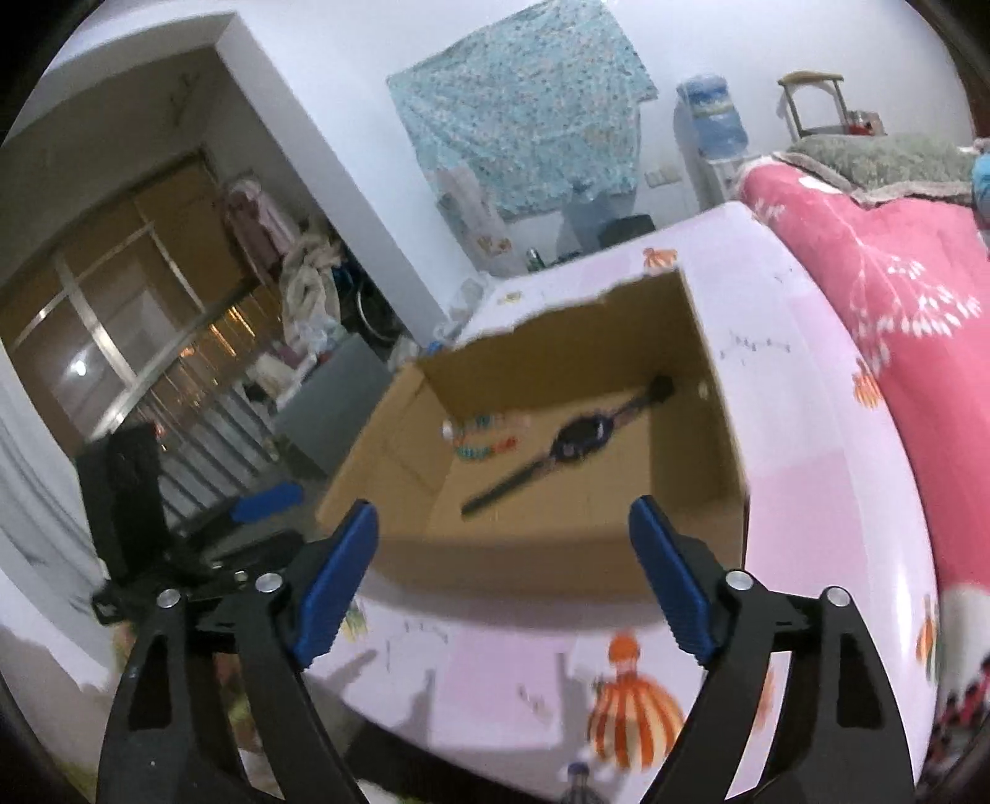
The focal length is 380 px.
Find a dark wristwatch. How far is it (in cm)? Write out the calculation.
Location: (582, 436)
Endpoints: (464, 503), (673, 385)
Span in pixels = sqrt((673 - 464)^2 + (503 - 385)^2) = 240 px
Real span: about 19.2 cm
Distance from the camera = focal length * real span / span in pixels = 380 * 19.2 / 240 = 30.4 cm
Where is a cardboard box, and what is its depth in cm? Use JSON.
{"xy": [555, 537], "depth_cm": 14.0}
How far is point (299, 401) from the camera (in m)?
1.171
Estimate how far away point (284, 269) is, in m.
1.495
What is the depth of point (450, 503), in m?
0.316
